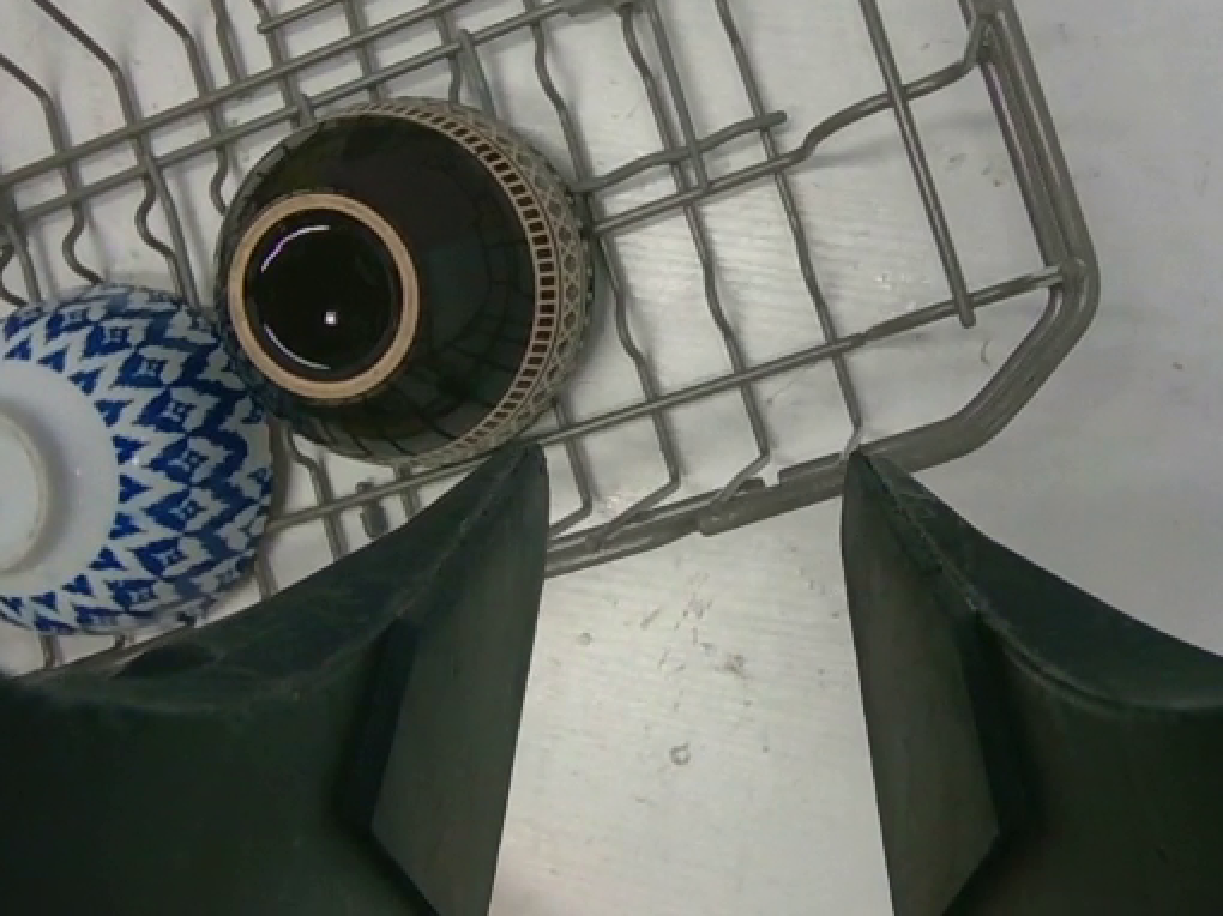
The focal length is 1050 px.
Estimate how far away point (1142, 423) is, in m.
0.30
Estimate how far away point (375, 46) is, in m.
0.34
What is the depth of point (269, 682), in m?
0.07
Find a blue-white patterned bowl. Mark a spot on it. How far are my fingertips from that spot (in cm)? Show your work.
Where the fingertips would meet: at (690, 467), depth ~ 14.9 cm
Blue-white patterned bowl: at (87, 473), depth ~ 29.2 cm
Forward = object depth - fingertip depth = 29.2 - 14.9 = 14.3 cm
Right of the fingertips ~ -17.3 cm
Down from the fingertips ~ 2.0 cm
Straight-line distance = sqrt(forward**2 + right**2 + down**2) = sqrt(14.3**2 + (-17.3)**2 + 2.0**2) = 22.5 cm
